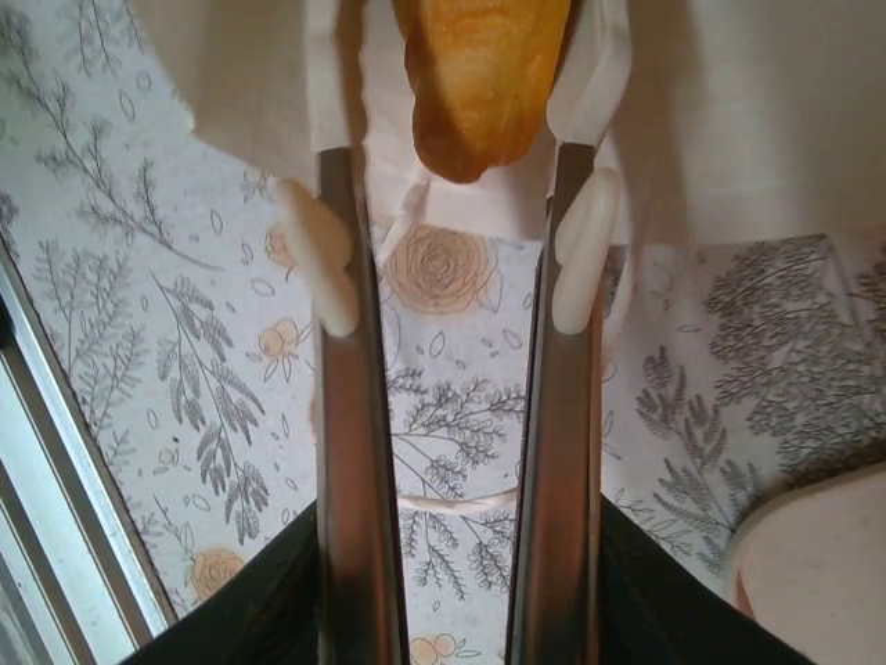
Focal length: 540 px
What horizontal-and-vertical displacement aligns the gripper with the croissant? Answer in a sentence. The move is 0.2 inches to the right and 2.9 inches up.
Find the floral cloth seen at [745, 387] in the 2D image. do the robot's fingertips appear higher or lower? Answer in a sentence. In the 2D image, the robot's fingertips appear lower than the floral cloth seen at [745, 387].
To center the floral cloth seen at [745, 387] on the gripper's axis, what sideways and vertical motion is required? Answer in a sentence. Move the gripper 4.1 inches to the right and 1.2 inches down.
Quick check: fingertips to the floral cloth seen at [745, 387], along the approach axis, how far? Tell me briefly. Approximately 3.6 inches.
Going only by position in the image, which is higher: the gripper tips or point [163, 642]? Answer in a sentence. In the image, the gripper tips appear higher than point [163, 642].
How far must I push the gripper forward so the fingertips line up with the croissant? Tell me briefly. Looks like 2.2 inches.
